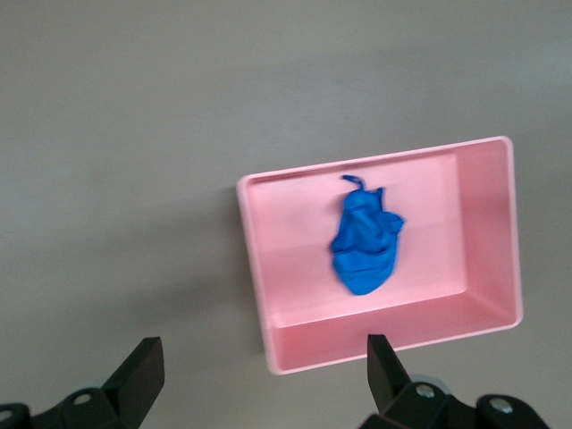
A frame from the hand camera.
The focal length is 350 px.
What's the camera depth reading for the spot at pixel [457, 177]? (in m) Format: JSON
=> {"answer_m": 0.508}
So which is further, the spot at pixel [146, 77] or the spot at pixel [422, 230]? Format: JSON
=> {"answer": "spot at pixel [422, 230]"}
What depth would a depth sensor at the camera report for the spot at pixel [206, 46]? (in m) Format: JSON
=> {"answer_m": 0.449}
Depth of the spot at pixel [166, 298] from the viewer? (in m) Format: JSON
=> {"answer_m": 0.491}
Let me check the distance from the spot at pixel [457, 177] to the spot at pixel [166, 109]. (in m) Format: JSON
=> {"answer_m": 0.421}
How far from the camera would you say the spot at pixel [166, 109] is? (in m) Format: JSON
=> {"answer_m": 0.455}
